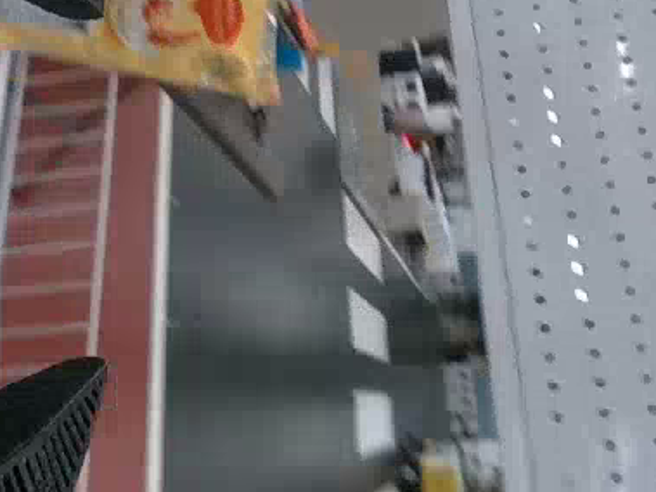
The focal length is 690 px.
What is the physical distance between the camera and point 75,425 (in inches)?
5.44

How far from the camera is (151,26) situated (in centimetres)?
45.7

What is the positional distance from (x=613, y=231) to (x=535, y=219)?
0.045 m

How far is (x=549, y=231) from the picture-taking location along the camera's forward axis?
394 mm

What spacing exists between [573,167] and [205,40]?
10.22 inches

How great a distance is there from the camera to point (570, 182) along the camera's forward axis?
1.305 ft

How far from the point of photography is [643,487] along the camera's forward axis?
1.151ft

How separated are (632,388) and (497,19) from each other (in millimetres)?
243

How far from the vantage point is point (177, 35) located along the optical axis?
461 mm

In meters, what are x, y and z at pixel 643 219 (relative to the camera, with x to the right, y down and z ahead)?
(0.183, -0.015, 0.384)

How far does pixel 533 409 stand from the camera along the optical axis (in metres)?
0.372

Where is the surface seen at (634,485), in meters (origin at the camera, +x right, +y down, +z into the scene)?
(0.158, 0.124, 0.352)

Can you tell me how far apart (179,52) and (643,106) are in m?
0.305

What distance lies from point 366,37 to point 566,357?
2.320 m

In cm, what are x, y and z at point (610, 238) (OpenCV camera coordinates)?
(16.3, -0.4, 38.5)

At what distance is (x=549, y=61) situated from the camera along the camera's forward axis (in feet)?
1.376

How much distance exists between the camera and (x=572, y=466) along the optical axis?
1.184 ft

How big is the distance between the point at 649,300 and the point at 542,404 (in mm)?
84
